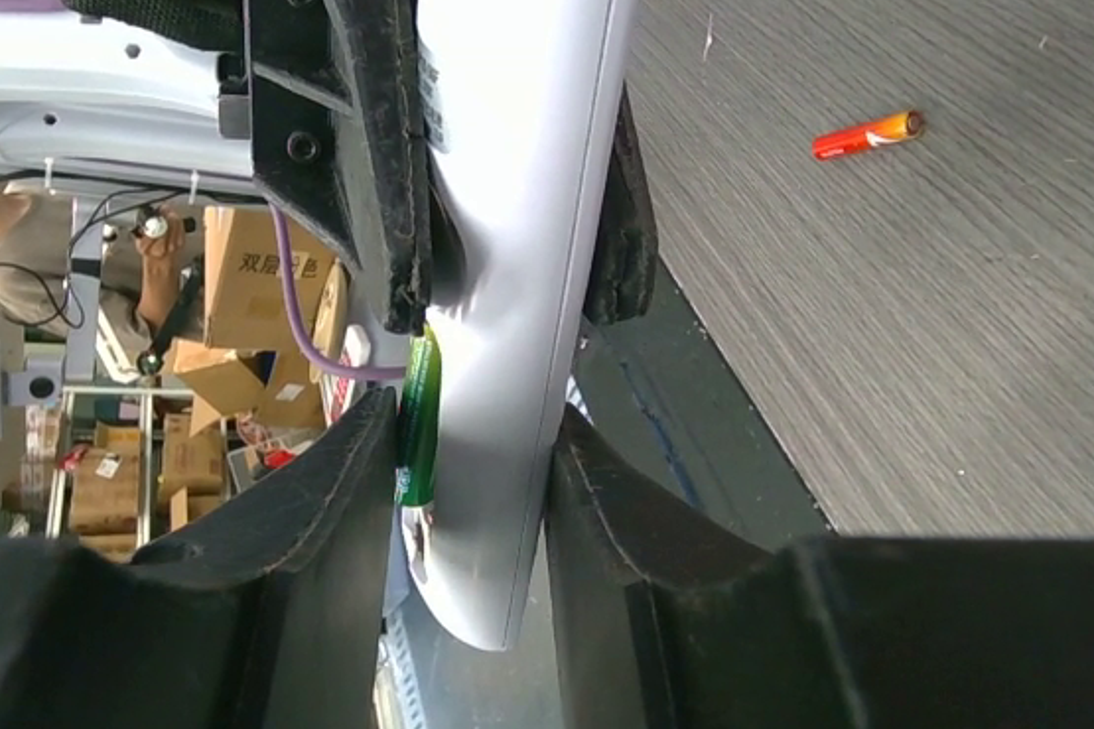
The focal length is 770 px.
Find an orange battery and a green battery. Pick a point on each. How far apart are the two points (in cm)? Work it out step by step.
Orange battery: at (903, 125), depth ≈ 27.9 cm
Green battery: at (422, 389), depth ≈ 12.5 cm
Difference in the image plane ≈ 18.2 cm
Depth difference = 27.9 − 12.5 = 15.4 cm
Distance = √(difference in the image plane² + depth difference²) = √(18.2² + 15.4²) = 23.8 cm
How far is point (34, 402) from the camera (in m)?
0.811
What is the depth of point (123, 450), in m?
4.201
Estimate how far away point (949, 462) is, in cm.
26.5
